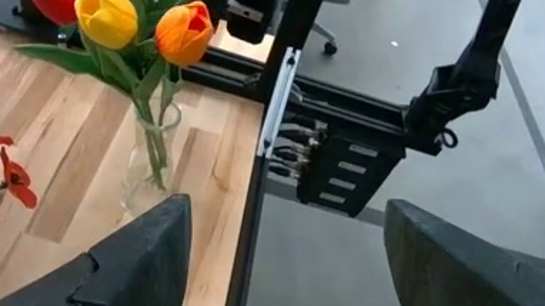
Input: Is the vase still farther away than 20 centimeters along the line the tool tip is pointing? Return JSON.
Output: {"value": true}
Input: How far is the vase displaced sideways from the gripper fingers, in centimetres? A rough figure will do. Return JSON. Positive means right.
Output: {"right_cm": -11}
